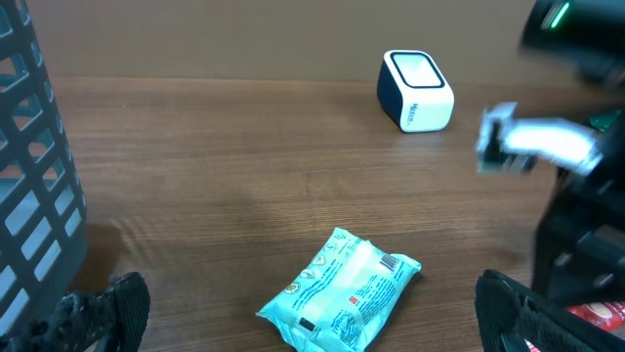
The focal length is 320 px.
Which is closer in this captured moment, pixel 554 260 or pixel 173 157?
pixel 554 260

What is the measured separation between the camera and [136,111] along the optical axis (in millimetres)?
464

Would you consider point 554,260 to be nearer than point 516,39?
Yes

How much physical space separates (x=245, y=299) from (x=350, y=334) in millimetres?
90

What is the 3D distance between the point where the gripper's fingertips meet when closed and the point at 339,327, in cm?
13.2

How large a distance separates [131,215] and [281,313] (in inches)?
7.51

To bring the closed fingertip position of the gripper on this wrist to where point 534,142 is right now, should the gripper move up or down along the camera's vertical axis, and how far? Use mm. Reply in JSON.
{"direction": "up", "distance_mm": 58}

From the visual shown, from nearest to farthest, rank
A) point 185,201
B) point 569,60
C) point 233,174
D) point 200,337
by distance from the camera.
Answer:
1. point 569,60
2. point 200,337
3. point 185,201
4. point 233,174

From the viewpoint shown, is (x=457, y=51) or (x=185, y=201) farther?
(x=457, y=51)

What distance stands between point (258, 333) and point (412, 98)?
371 mm

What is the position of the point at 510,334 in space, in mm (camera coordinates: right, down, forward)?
(47, 38, 76)

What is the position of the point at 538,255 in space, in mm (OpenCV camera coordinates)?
(150, 53, 210)

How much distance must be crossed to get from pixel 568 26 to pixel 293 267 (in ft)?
0.84

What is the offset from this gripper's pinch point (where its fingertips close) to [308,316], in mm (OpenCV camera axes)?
(-3, 60, 117)

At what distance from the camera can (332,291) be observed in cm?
22.9

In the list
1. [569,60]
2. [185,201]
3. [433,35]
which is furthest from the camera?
[433,35]

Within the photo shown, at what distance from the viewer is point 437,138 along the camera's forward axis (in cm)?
48.5

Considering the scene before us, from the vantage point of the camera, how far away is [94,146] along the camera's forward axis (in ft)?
1.28

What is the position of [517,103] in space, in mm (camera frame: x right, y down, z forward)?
(401, -146, 621)

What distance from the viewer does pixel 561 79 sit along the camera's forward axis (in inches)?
27.80

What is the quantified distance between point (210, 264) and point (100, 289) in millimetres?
84

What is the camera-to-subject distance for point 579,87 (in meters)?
0.73

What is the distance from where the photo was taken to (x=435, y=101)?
0.46 m

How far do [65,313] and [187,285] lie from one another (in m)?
0.20

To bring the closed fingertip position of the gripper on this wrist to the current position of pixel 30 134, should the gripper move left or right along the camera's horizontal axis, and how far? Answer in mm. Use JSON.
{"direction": "left", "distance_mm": 158}

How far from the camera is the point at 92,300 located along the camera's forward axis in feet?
0.24

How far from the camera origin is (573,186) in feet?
0.64
